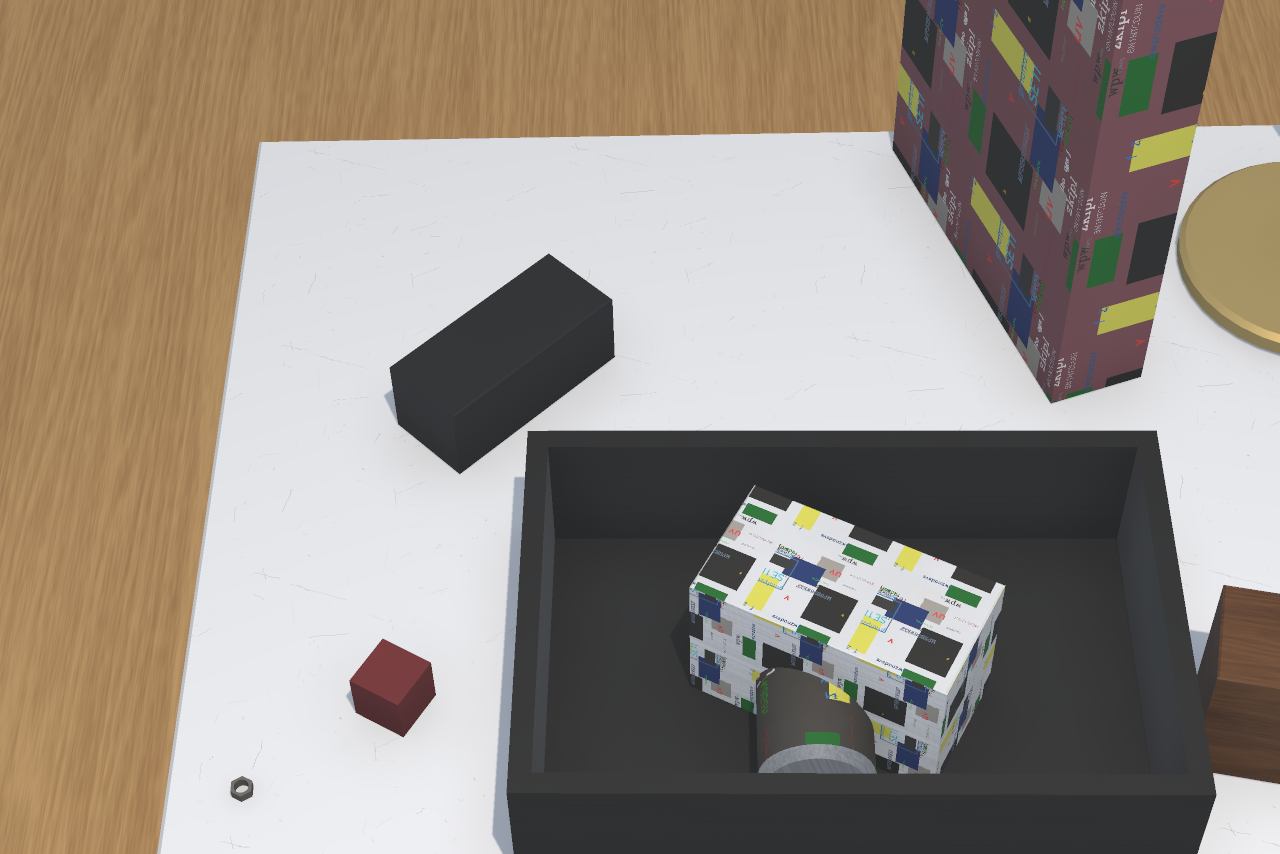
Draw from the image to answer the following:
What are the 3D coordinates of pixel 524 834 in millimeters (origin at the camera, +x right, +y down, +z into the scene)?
(-50, 178, 1023)

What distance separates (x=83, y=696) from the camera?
2.126 m

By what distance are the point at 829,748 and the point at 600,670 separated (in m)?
0.139

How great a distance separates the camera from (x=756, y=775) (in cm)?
100.0

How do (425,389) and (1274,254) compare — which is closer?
(425,389)

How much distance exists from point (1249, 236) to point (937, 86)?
19.3 cm

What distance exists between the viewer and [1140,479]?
110.5 centimetres

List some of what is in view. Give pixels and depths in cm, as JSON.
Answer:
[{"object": "nut", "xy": [240, 783], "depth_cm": 108.7}]

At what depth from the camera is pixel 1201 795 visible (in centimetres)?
99.0

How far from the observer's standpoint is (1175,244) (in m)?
1.300

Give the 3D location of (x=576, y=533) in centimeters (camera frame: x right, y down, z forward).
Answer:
(-3.2, 5.3, 117.0)

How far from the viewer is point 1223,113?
8.500ft

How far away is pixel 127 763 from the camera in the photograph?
208.0 centimetres

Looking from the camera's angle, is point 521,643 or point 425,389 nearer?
point 521,643

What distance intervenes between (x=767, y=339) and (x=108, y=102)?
1561 mm

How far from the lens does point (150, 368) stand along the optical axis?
2379mm

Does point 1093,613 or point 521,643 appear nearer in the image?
point 521,643

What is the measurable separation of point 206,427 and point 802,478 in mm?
1298
